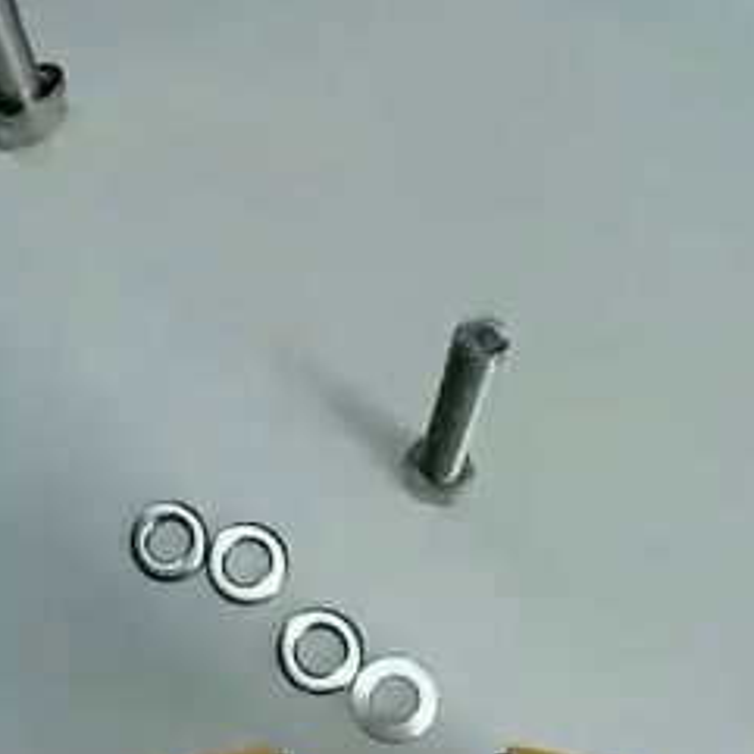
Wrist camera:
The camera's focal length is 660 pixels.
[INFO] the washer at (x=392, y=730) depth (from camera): 5 in
